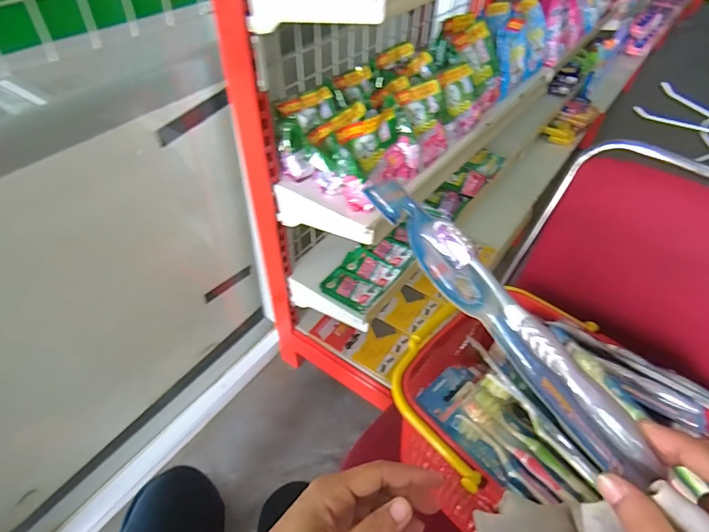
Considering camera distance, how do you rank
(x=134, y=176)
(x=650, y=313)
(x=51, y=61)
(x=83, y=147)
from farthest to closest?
(x=134, y=176), (x=83, y=147), (x=650, y=313), (x=51, y=61)

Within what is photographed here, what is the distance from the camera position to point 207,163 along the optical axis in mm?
961

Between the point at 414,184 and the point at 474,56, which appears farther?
the point at 474,56

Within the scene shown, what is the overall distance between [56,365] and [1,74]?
0.616 metres

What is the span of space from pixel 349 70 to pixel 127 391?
921 millimetres

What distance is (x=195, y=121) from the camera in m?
0.867

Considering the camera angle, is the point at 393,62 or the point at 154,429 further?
the point at 154,429

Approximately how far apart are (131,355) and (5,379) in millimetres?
251

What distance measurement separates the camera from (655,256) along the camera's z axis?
23.54 inches

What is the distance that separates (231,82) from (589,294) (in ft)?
2.147

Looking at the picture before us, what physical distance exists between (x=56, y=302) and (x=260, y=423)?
0.614 metres

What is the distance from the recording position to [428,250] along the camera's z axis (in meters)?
0.262

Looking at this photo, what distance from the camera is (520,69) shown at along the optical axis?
3.623ft

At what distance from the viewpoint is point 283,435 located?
1191 mm

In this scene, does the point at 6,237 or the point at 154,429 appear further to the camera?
the point at 154,429

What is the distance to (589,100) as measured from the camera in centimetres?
193.8

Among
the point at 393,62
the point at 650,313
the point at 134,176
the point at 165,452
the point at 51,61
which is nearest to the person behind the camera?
the point at 51,61

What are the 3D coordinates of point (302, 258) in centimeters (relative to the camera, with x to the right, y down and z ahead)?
(-13.4, -1.8, 109.0)

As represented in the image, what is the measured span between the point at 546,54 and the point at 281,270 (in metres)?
0.989

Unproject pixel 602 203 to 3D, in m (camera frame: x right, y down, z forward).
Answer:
(0.357, -0.089, 0.614)

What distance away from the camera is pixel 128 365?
3.405 feet

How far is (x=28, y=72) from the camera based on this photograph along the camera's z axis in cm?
53.4

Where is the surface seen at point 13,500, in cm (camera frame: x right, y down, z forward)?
(-72.0, 49.5, 89.9)
